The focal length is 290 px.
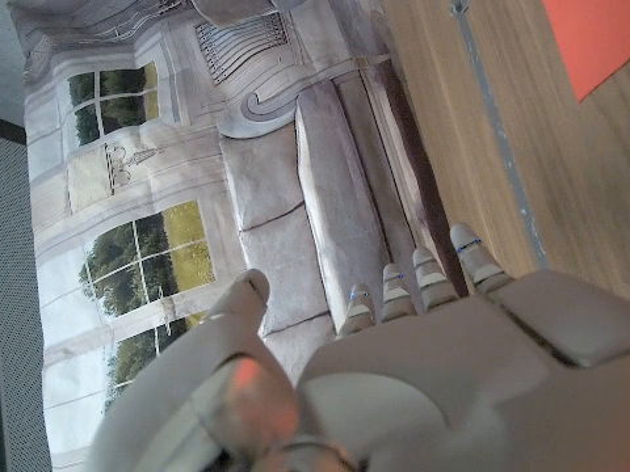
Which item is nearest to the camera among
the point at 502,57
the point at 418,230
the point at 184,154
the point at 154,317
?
the point at 502,57

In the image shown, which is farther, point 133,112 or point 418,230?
point 133,112

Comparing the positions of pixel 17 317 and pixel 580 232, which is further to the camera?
pixel 17 317

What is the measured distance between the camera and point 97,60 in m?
0.73

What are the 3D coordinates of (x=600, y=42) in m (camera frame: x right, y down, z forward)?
(0.130, -0.081, 0.123)

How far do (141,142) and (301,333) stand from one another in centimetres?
48.8

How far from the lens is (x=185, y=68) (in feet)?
2.26

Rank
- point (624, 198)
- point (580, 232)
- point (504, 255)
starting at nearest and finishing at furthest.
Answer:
point (624, 198) → point (580, 232) → point (504, 255)

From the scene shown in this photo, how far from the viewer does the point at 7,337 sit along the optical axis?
1.17m

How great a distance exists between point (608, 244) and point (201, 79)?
2.422 feet

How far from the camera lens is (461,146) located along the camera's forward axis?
330mm

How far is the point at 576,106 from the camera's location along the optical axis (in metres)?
0.15

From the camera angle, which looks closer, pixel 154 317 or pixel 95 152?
pixel 154 317

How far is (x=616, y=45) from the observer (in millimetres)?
116

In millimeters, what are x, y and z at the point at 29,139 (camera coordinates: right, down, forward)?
(-663, -206, 753)

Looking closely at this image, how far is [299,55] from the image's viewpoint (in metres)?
0.59

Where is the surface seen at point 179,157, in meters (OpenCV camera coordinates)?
(-0.269, -0.143, 0.616)

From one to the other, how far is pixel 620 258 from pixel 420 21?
34.9cm

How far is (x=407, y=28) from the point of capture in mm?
433

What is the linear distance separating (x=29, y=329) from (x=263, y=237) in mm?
1224

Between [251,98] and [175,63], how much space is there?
0.22m

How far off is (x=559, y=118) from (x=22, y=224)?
1742 mm

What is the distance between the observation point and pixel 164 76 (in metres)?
0.70
